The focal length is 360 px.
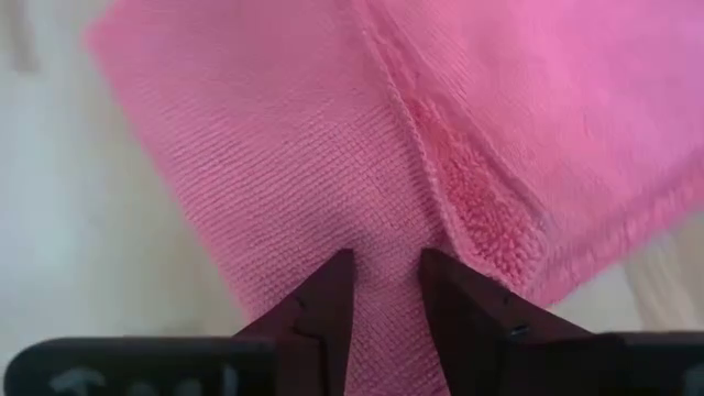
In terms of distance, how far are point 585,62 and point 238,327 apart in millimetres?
147

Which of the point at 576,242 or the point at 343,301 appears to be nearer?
the point at 343,301

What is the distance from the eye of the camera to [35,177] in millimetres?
121

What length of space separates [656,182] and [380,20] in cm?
10.6

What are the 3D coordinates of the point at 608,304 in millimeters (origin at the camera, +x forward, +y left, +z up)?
(114, -83, -34)

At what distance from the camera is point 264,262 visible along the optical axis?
0.11 metres

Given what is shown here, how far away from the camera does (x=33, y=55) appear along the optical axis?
4.94 inches

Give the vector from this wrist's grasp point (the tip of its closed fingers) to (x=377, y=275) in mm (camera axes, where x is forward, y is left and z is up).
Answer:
(4, 3, -6)

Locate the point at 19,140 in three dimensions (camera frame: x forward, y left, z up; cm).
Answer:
(12.3, 11.6, 2.1)

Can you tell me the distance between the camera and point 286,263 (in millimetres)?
114

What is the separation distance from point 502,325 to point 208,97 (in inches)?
4.33

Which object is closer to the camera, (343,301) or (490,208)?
(343,301)

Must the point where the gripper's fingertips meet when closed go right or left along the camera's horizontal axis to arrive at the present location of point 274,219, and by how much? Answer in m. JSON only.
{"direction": "left", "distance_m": 0.036}

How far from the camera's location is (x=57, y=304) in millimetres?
117

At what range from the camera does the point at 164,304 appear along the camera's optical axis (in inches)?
4.59

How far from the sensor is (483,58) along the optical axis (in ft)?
0.40

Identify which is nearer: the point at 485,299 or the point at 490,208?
the point at 485,299

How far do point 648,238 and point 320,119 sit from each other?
0.12 metres

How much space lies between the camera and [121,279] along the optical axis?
0.386ft

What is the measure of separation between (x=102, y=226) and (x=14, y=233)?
0.03 m

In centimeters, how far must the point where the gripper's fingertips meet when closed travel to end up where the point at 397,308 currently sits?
1.6

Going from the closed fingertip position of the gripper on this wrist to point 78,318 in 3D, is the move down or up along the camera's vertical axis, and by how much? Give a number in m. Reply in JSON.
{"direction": "down", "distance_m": 0.021}

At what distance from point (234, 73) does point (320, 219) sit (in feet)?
0.19

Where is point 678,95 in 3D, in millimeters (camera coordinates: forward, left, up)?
(119, -110, 35)

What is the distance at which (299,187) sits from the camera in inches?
4.54
